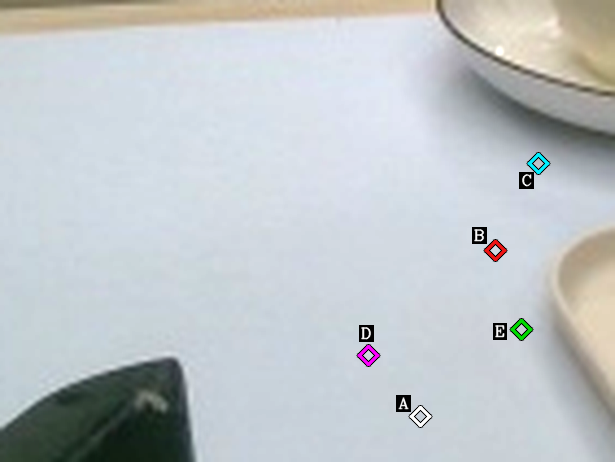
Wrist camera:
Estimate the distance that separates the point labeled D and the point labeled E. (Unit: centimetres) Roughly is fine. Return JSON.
{"result_cm": 4}
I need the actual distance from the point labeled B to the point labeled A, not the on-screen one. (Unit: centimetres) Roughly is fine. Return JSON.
{"result_cm": 8}
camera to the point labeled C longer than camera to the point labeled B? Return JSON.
{"result": true}
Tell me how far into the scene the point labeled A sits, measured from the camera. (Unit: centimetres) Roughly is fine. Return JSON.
{"result_cm": 23}
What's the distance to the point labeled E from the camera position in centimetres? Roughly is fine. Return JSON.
{"result_cm": 26}
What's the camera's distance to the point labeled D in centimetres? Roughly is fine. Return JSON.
{"result_cm": 26}
